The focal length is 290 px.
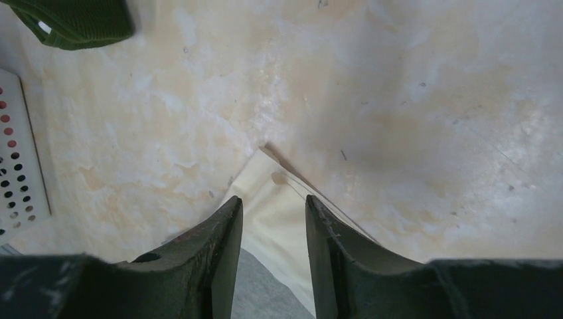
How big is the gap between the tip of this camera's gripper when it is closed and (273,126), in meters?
0.057

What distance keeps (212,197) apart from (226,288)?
14.1 centimetres

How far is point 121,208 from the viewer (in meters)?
0.300

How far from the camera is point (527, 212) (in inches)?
5.47

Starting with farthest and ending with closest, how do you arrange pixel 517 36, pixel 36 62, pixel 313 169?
pixel 36 62 > pixel 313 169 > pixel 517 36

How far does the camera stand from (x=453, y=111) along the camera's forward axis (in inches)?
5.48

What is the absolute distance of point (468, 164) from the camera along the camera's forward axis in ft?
0.471

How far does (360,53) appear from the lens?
14.9 cm

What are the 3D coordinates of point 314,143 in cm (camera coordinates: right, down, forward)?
(2.0, -1.1, 17.8)

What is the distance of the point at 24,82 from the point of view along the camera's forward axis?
0.304 meters

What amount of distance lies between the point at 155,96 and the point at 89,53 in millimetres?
79

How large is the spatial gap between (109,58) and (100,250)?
0.804 ft

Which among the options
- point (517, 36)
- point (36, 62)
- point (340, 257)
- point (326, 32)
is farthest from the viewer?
point (36, 62)

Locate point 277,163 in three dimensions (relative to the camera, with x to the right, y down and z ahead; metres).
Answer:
(-0.003, 0.001, 0.194)

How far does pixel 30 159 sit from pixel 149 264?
0.384 metres

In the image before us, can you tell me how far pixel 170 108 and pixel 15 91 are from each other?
0.714 feet

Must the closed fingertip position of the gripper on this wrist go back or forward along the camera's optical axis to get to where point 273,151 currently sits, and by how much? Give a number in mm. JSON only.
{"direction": "forward", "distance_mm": 44}

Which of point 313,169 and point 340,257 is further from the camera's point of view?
point 313,169

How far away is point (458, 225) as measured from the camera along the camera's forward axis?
15.5 centimetres

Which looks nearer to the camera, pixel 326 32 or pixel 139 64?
pixel 326 32

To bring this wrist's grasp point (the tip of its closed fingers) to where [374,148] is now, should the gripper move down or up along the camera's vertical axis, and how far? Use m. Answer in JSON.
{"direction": "up", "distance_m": 0.028}

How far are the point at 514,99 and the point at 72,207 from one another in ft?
1.424

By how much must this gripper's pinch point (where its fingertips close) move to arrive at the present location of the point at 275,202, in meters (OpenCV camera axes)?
(0.000, 0.009, 0.057)

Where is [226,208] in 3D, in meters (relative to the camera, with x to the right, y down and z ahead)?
(-0.023, 0.020, 0.121)

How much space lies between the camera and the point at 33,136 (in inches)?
13.15

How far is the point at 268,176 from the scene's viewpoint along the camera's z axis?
201 millimetres

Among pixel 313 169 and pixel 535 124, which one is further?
pixel 313 169
